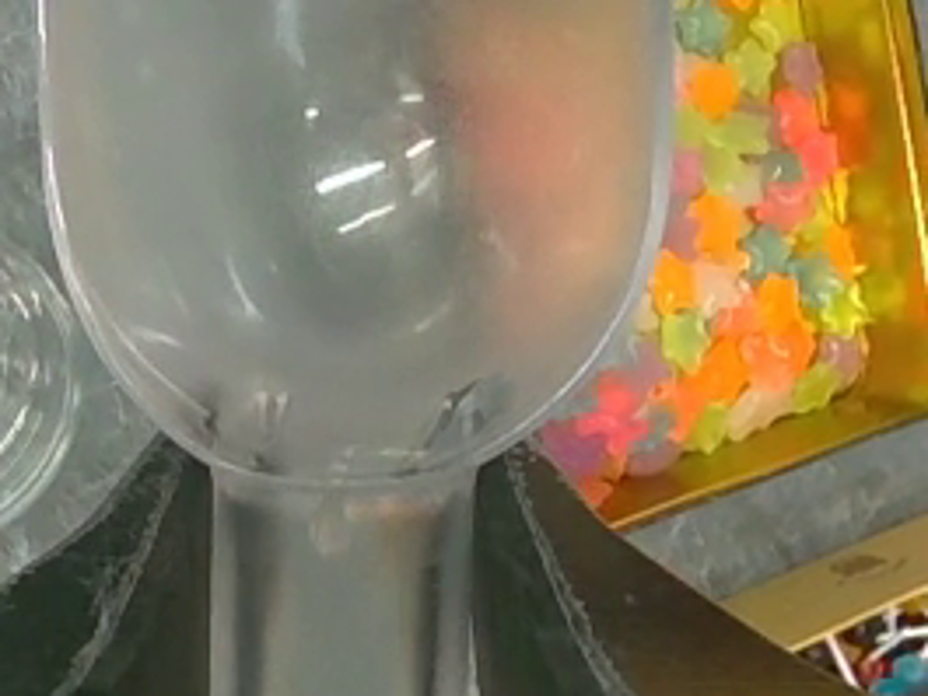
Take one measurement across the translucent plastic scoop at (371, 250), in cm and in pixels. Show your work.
Real span: about 5.7 cm
Opposite edges: (61, 250), (649, 250)
Span in the image = 649 - 61 = 588 px
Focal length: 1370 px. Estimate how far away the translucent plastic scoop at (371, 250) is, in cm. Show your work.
Depth = focal length * real span / span in the image = 1370 * 5.7 / 588 = 13.3 cm
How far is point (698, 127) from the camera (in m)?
0.47
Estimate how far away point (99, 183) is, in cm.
13.4
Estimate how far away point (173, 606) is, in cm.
9.4
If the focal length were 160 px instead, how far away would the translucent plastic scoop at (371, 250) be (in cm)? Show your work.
Depth = focal length * real span / span in the image = 160 * 5.7 / 588 = 1.6 cm
